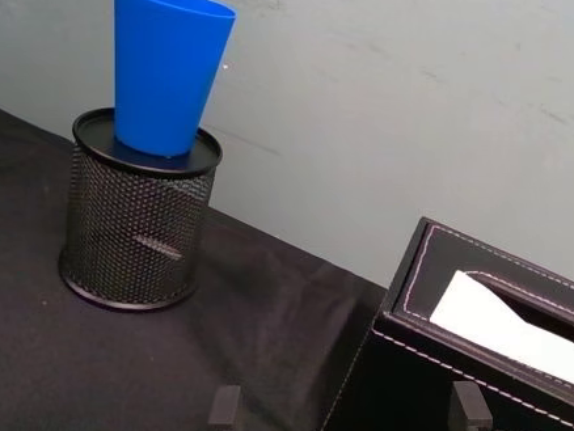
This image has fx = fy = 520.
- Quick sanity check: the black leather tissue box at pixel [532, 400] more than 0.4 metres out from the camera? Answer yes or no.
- No
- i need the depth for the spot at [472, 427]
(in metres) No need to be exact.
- Estimated at 0.14 metres.
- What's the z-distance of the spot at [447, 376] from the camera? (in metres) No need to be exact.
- 0.22 metres, roughly.
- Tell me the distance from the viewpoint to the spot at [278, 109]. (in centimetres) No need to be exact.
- About 72 centimetres.
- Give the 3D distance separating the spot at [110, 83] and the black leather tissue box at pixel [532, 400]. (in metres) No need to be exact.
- Estimated: 0.75 metres.
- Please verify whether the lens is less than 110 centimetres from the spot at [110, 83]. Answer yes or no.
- Yes
